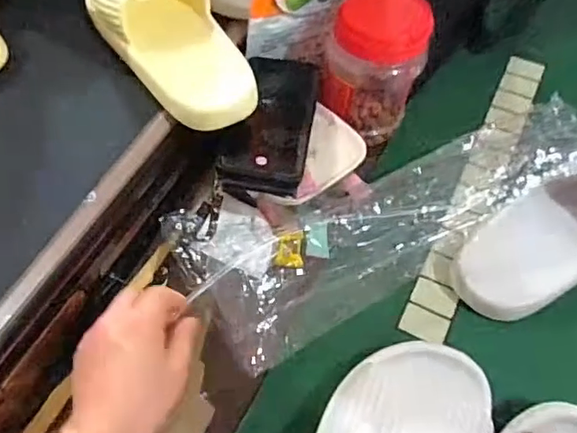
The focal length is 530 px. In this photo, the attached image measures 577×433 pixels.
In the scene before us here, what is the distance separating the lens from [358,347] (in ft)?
1.502

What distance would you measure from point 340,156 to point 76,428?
1.085 feet

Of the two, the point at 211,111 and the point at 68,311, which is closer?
the point at 68,311

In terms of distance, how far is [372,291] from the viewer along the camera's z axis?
46.7cm

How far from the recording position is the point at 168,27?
484mm

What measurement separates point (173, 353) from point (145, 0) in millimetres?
318

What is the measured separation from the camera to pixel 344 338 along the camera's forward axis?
1.494 feet

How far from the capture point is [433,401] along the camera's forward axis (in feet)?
1.350

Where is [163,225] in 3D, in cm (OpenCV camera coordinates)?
(-11.6, 0.9, 47.9)

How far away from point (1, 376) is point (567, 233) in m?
0.514

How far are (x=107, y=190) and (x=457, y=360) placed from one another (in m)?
0.319

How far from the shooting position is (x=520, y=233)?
532 mm

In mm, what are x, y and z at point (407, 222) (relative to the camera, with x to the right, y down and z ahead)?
(98, 6, 477)

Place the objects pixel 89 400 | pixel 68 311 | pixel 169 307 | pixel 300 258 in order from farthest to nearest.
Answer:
pixel 300 258, pixel 68 311, pixel 169 307, pixel 89 400

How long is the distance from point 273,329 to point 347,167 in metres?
0.164

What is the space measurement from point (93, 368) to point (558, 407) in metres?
0.345

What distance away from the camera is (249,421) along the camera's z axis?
42.3 cm

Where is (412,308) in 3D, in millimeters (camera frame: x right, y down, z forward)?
(111, 86, 507)

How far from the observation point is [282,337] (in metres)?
0.454

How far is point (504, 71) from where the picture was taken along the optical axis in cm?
69.1

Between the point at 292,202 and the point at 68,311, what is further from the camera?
the point at 292,202

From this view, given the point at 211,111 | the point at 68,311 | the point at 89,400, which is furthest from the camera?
the point at 211,111

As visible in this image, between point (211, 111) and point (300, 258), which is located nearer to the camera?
point (211, 111)
